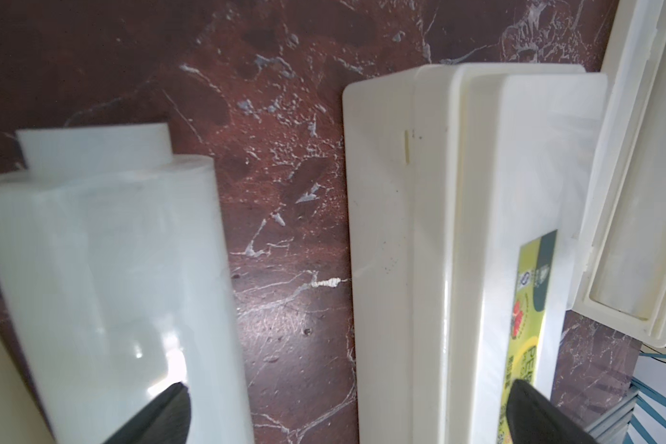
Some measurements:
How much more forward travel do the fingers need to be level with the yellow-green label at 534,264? The approach-axis offset between the TCP and the yellow-green label at 534,264 is 0.052 m.
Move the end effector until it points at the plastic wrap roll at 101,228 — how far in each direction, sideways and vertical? For a straight-on approach to the plastic wrap roll at 101,228, shift the end effector 0.068 m left and 0.045 m up.
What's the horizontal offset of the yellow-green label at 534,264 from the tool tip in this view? Lining my fingers up with the yellow-green label at 534,264 takes a sideways move of 0.081 m right.
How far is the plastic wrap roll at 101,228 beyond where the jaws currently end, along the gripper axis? To be level with the plastic wrap roll at 101,228, the gripper must still advance 0.015 m.
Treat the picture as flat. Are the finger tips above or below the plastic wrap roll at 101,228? In the picture, the finger tips are below the plastic wrap roll at 101,228.
